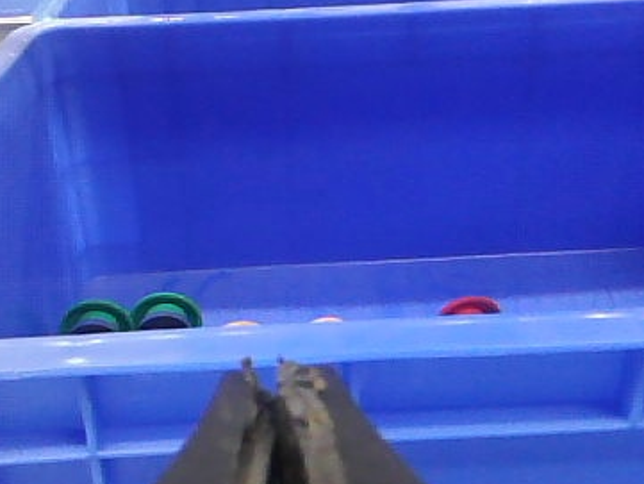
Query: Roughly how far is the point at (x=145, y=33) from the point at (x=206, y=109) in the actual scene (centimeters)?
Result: 5.4 cm.
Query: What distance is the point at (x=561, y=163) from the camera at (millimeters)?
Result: 532 mm.
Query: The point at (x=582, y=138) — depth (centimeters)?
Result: 52.5 cm.
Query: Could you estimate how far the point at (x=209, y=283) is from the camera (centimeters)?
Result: 53.3 cm.
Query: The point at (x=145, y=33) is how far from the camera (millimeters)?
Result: 473 mm.
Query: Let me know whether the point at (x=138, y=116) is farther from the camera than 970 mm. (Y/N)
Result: N.
